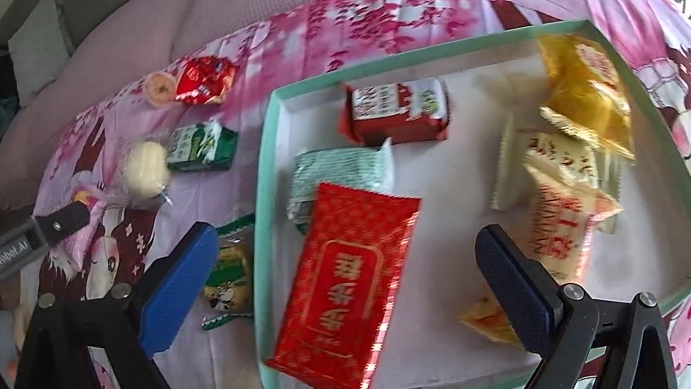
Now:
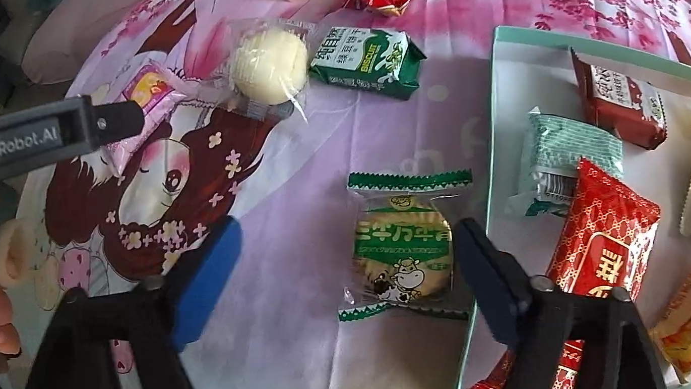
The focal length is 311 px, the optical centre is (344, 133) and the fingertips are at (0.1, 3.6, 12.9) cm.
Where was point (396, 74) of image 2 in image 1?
[211, 155]
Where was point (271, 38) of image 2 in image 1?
[137, 152]
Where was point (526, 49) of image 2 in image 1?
[307, 97]
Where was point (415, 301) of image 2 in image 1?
[236, 310]
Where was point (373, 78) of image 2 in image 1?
[200, 162]
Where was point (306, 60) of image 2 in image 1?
[165, 160]
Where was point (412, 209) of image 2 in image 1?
[221, 248]
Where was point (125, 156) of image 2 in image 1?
[80, 254]
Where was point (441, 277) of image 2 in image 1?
[244, 290]
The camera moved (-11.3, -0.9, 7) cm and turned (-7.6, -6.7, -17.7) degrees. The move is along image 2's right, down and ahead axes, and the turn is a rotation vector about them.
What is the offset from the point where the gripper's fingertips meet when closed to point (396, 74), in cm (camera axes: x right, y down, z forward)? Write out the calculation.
Same point in image 1: (211, 155)
Lens distortion: too large to triangulate
Depth ≈ 18.8 cm
Right of the camera = (x − centre x) × depth ÷ focal length = (396 − 344) × 18.8 ÷ 311 = 3.1 cm
Down from the camera = (y − centre y) × depth ÷ focal length = (74 − 133) × 18.8 ÷ 311 = -3.6 cm
From the fingertips = (right, down, depth) − fingertips = (3.1, -3.6, 18.8) − (0.1, 3.6, 12.9) = (3.0, -7.2, 5.9) cm
Between the fingers? no
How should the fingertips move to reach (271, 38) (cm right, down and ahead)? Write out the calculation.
Same point in image 1: (137, 152)
Lens distortion: too large to triangulate
Depth ≈ 20.4 cm
Right of the camera ≈ -5.1 cm
Down from the camera ≈ -6.6 cm
From the fingertips = (right, down, depth) − fingertips = (-5.1, -6.6, 20.4) − (0.1, 3.6, 12.9) = (-5.2, -10.2, 7.5) cm
Between the fingers? no
